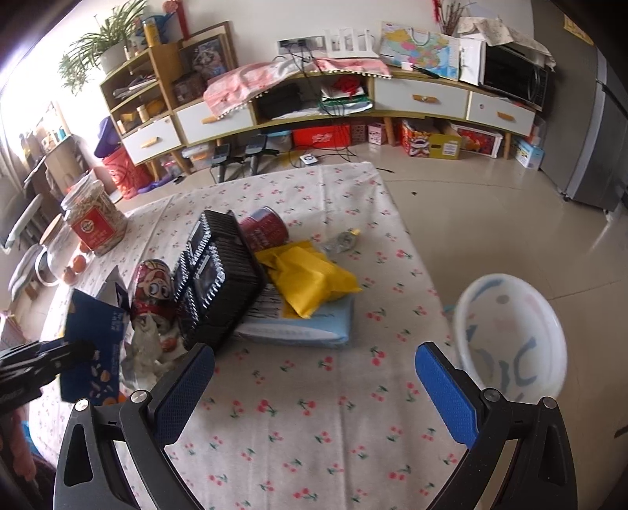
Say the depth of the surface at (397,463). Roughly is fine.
Roughly 15cm.
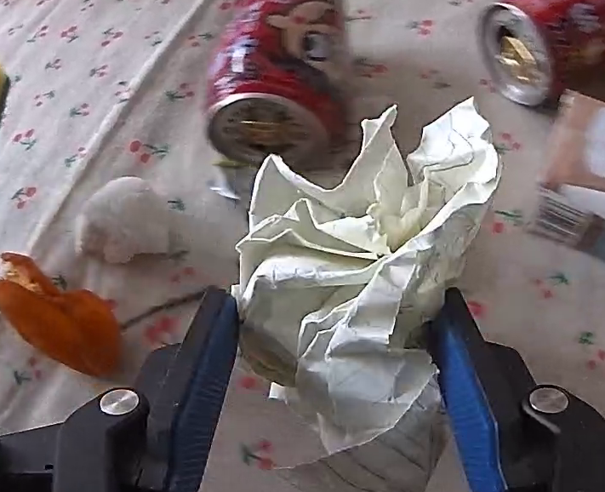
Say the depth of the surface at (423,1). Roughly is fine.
Roughly 26cm.
